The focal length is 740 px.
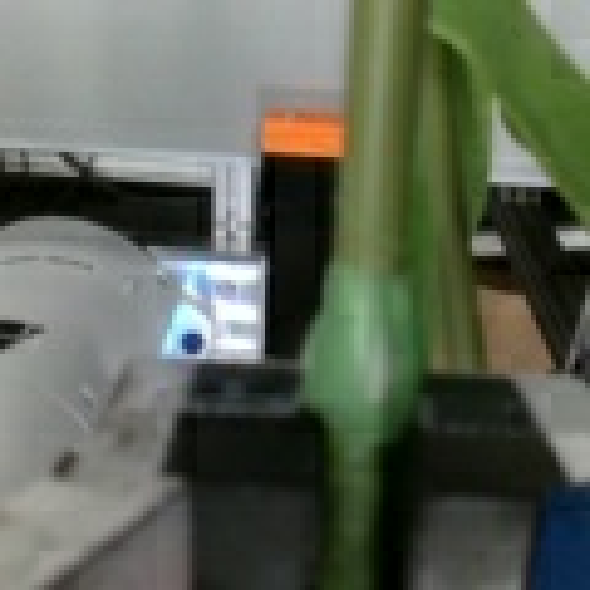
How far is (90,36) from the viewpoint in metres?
0.309

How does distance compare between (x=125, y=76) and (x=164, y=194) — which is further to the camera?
(x=164, y=194)

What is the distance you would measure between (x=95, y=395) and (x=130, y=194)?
869 millimetres

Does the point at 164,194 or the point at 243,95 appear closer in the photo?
the point at 243,95

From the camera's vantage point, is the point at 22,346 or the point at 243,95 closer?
the point at 243,95

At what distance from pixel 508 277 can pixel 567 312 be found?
22.5 centimetres

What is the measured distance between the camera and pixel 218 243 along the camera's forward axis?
1.632 ft

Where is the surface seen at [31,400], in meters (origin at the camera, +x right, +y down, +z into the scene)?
(-0.136, 0.039, 0.357)

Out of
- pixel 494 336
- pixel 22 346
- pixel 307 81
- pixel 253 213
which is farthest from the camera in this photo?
pixel 494 336

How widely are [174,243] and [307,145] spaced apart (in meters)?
0.197

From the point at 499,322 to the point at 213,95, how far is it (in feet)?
2.696

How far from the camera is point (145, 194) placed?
120.2cm

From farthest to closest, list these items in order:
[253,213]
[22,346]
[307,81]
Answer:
[253,213] > [22,346] > [307,81]

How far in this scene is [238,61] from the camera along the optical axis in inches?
12.31

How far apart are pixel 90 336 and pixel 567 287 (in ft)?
2.389

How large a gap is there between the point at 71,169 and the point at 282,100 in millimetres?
911

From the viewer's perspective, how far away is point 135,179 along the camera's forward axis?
1.175m

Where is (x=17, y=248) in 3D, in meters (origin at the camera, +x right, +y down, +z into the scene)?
(-0.178, -0.041, 0.444)

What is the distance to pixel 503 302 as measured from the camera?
107.4 cm

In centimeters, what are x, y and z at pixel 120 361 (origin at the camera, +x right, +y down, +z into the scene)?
(-11.0, 2.4, 41.4)

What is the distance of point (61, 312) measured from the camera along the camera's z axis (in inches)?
16.05

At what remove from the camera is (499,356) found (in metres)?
1.076

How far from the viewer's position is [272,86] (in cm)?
31.8
